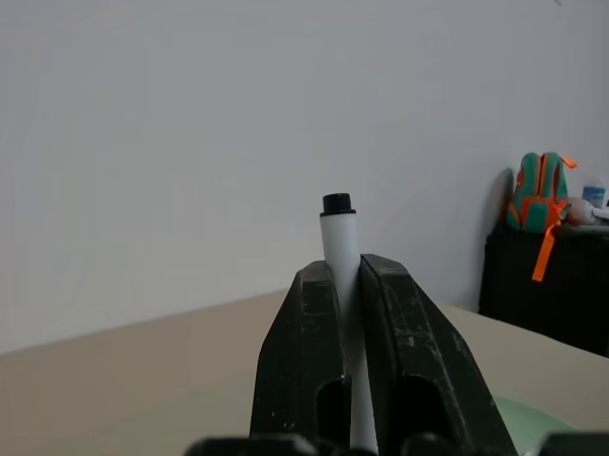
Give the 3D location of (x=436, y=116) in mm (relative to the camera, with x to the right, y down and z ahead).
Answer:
(301, -254, 907)

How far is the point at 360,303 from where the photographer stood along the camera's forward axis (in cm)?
9.0

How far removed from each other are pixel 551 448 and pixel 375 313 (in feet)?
0.11

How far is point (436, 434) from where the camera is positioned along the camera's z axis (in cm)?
6.0

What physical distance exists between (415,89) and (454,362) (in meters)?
0.88

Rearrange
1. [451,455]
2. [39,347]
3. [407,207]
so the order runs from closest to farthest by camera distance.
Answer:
[451,455]
[39,347]
[407,207]

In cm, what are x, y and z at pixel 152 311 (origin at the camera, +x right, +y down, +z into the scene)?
(-22.2, 12.3, 58.1)

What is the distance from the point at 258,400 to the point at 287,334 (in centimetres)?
1.2

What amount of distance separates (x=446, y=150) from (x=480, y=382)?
969 millimetres

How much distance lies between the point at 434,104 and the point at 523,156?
47.3 cm

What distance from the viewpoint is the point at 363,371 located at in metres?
0.09

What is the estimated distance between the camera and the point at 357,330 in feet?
0.29

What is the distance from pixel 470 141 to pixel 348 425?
106.0 centimetres

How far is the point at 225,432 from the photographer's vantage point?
1.129ft

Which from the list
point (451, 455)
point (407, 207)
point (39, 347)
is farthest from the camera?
point (407, 207)

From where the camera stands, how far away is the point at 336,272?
0.299 ft

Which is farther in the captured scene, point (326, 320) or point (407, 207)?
point (407, 207)

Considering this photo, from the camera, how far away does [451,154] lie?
970mm

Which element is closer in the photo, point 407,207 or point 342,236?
point 342,236

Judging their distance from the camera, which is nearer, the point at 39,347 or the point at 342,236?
the point at 342,236

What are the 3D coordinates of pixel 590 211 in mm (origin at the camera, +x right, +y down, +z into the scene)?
(834, -47, 1152)

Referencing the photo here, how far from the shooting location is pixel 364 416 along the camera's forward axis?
9.0cm

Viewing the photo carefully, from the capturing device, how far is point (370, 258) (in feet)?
0.30
